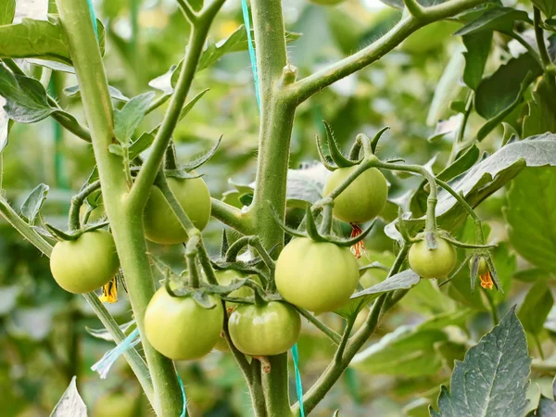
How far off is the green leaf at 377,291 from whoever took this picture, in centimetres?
Roughly 58.1 cm
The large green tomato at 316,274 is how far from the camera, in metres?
Roughly 0.517 m
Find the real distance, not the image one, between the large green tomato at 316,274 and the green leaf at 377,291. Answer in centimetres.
Roughly 7.6 cm
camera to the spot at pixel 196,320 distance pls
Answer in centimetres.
Roughly 50.2 cm
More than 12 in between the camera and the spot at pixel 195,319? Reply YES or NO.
YES
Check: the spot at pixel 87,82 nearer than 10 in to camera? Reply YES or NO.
NO
